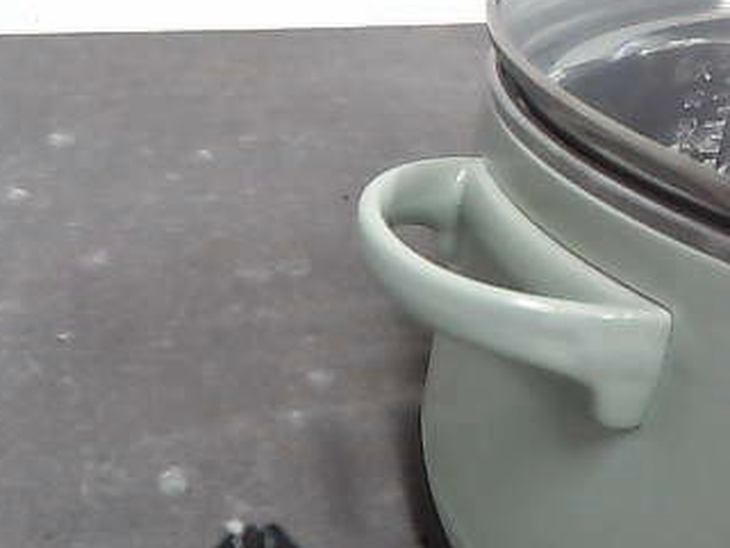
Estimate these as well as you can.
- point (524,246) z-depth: 207 mm.
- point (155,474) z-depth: 322 mm.
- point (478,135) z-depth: 237 mm.
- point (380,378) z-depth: 377 mm.
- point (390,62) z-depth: 694 mm.
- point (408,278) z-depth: 189 mm.
